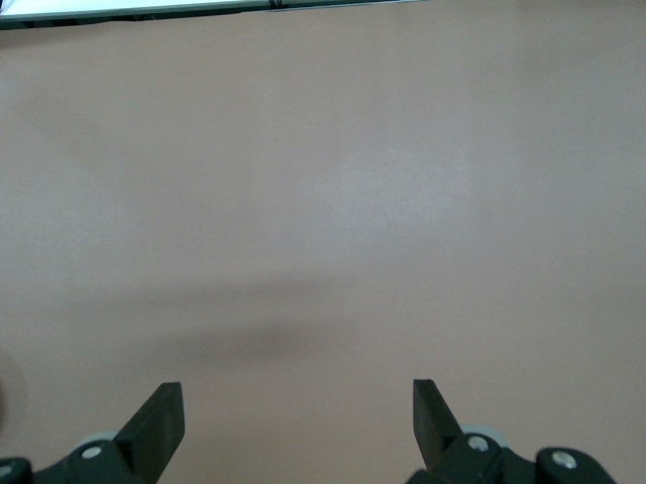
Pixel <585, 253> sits 60 cm from the camera.
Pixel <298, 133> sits 60 cm from the camera.
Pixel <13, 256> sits 61 cm from the camera.
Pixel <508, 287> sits 60 cm from the camera.
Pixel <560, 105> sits 59 cm from the camera.
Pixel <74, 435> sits 61 cm from the camera.
